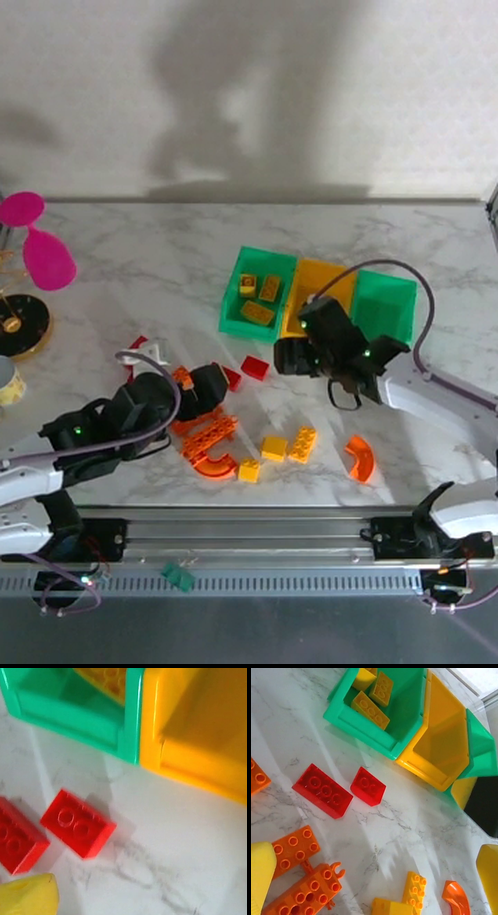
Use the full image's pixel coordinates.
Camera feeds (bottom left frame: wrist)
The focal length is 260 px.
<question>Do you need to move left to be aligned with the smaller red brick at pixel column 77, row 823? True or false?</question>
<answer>true</answer>
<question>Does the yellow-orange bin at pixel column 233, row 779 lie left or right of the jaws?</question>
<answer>right</answer>
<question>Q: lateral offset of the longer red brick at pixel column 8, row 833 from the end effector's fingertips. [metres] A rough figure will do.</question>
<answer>left 0.12 m</answer>
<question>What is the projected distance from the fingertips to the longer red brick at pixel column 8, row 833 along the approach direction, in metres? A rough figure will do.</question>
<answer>0.10 m</answer>
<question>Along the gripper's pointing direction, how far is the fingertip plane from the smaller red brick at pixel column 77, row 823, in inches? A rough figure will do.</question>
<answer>4 in</answer>
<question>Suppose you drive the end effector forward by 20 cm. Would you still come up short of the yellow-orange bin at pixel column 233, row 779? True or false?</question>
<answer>false</answer>
